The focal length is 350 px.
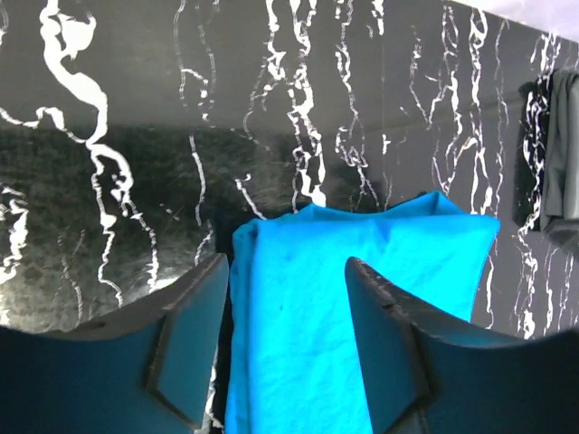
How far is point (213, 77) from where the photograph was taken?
0.216 meters

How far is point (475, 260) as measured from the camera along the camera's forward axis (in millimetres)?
299

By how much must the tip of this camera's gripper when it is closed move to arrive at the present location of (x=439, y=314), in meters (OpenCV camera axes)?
(0.039, 0.004, -0.062)

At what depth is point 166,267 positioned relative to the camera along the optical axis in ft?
0.693

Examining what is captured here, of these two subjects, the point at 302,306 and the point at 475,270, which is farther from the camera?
the point at 475,270

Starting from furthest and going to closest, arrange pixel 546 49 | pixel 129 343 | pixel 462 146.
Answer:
1. pixel 546 49
2. pixel 462 146
3. pixel 129 343

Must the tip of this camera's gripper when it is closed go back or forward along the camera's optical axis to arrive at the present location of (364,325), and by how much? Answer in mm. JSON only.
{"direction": "back", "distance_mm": 35}

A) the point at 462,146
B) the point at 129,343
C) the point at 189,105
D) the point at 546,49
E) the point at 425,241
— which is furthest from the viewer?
the point at 546,49

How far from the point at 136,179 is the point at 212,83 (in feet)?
0.244

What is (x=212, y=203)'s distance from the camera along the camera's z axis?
0.223 metres

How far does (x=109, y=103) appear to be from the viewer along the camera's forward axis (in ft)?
0.620

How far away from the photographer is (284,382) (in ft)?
0.705

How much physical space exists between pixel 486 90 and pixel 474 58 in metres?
0.036

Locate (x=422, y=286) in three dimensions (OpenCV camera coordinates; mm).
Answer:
(104, 52, 277)

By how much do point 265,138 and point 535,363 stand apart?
214 millimetres

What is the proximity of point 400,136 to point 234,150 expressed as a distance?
0.151 metres

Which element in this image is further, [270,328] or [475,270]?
[475,270]

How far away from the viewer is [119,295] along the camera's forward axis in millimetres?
199

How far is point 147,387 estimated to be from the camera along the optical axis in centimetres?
6.6

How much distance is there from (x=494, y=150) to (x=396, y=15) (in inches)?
7.12

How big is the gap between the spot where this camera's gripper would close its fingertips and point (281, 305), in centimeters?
6.8

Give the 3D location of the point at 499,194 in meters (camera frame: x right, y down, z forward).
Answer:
(0.229, -0.028, 0.383)

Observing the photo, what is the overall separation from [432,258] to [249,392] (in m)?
0.170

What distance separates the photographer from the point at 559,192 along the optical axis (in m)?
0.414

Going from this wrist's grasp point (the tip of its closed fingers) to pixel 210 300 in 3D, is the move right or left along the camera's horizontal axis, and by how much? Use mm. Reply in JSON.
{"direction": "left", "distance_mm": 24}

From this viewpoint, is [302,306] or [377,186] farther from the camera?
[377,186]

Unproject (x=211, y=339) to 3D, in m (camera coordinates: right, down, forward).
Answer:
(-0.026, 0.039, 0.116)
